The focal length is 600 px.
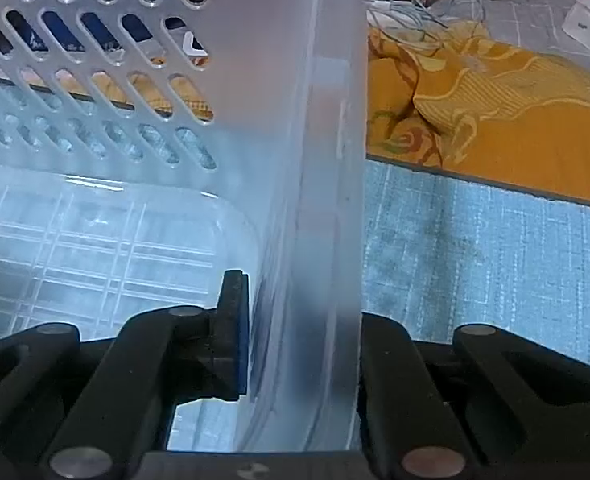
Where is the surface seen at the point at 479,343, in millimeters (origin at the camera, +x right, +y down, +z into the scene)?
(27, 16, 86)

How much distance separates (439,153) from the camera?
626mm

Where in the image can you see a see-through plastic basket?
(318, 106)

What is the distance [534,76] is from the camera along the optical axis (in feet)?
2.174

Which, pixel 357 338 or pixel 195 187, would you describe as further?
pixel 195 187

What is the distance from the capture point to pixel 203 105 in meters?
0.219

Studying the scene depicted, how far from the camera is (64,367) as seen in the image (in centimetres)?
7.9

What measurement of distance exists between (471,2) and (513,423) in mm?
1021

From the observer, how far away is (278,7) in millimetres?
171

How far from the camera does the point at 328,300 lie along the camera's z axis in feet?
0.335

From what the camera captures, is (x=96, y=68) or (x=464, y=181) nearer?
(x=96, y=68)

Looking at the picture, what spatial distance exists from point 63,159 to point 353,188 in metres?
0.164

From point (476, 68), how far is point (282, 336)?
67.7 centimetres

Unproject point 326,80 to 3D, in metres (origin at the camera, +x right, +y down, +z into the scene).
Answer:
(0.007, -0.035, 0.129)

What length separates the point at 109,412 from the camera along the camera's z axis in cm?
6.8

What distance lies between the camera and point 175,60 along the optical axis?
192 millimetres

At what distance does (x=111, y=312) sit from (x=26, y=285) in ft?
0.122

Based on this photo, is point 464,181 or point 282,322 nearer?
point 282,322
